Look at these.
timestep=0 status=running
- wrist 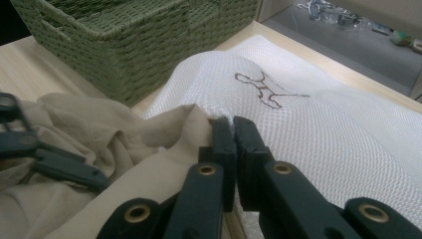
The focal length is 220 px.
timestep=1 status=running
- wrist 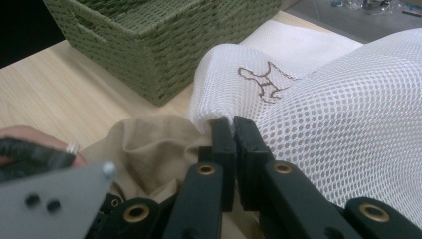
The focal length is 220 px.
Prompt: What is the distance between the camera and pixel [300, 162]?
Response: About 12.2 centimeters

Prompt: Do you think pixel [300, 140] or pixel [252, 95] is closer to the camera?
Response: Pixel [300, 140]

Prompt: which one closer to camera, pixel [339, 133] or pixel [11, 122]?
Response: Pixel [339, 133]

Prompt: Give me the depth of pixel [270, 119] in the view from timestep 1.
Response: About 13.4 centimeters

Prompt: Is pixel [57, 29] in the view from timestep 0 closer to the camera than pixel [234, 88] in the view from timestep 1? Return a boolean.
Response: False

